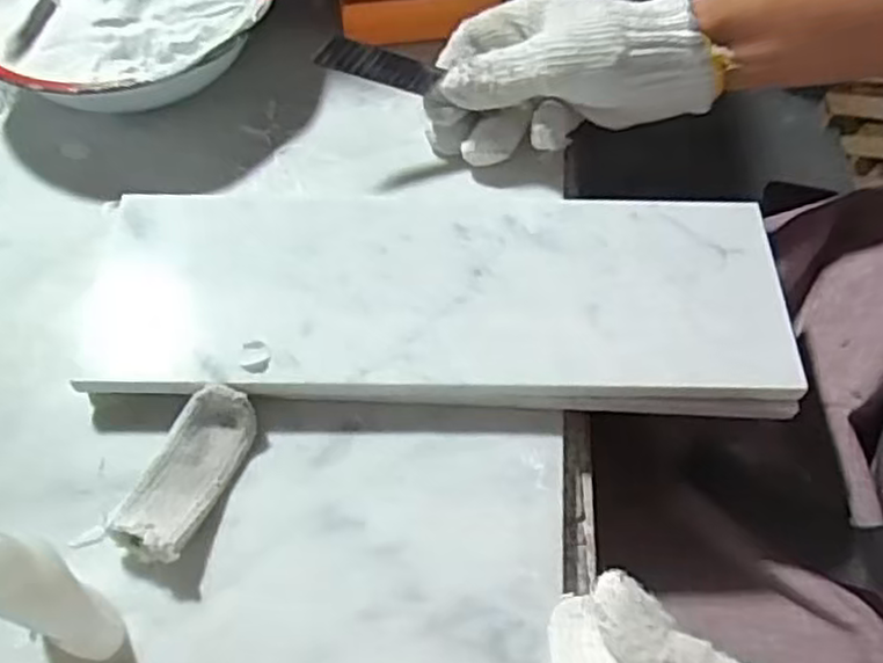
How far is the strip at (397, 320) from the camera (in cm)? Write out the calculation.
Edge pixels: (89, 296), (789, 315)
Physical span ≈ 31.6 cm
Span in pixels = √((789 − 89)² + (315 − 296)²) = 700 px
Focal length ≈ 810 px
Depth = focal length × physical span ÷ span in pixels = 810 × 31.6 ÷ 700 = 36.6 cm
